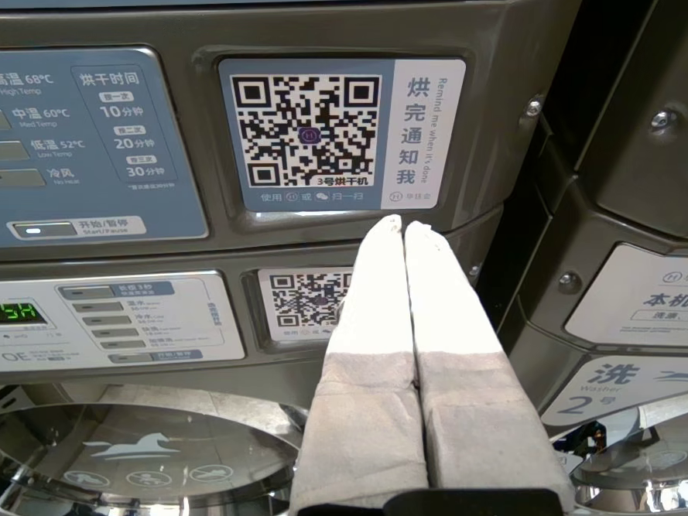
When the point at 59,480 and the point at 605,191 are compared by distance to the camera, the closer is the point at 605,191.
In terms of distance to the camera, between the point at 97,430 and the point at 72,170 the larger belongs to the point at 97,430.
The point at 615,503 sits 77.0 cm from the camera.
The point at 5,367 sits 36.4 cm from the camera.
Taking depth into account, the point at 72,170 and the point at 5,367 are 21.2 cm apart.
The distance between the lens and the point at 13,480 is 60.8 cm.
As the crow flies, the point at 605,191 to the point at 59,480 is 68.7 cm.
